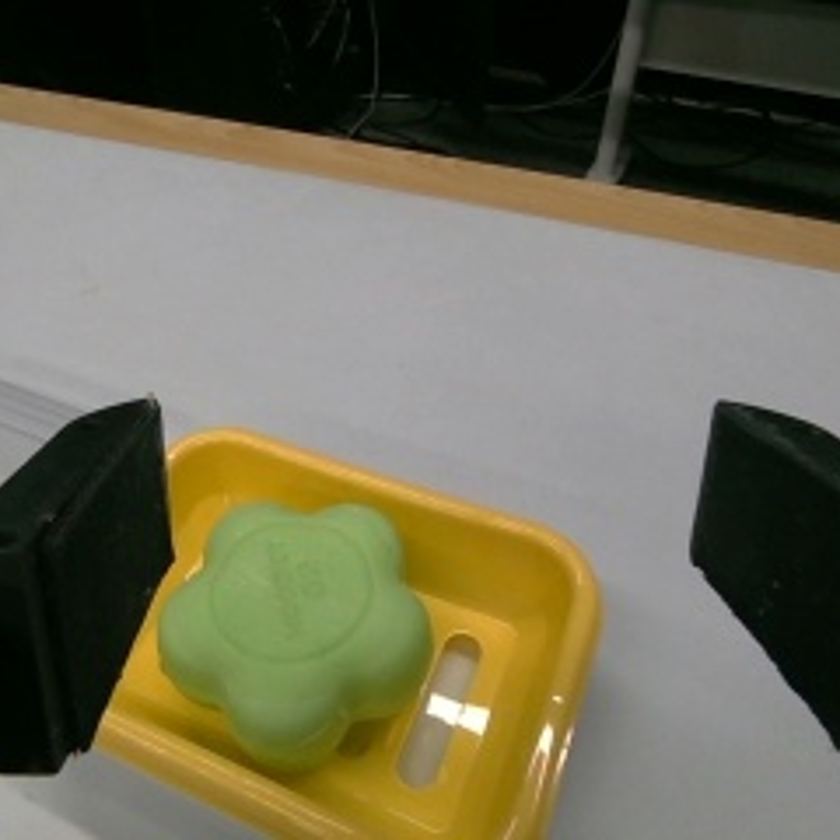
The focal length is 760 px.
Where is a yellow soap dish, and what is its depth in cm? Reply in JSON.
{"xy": [530, 579], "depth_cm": 20.1}
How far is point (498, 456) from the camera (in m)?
0.263
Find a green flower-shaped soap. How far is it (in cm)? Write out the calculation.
Position in the image: (295, 628)
Endpoints: (219, 712), (391, 523)
Size in the image = sqrt((391 - 219)^2 + (712 - 523)^2) = 256 px
Physical size ≈ 6.0 cm
Distance = focal length * physical size / size in the image = 760 * 6.0 / 256 = 17.8 cm
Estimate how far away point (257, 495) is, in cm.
23.0
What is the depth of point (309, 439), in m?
0.271
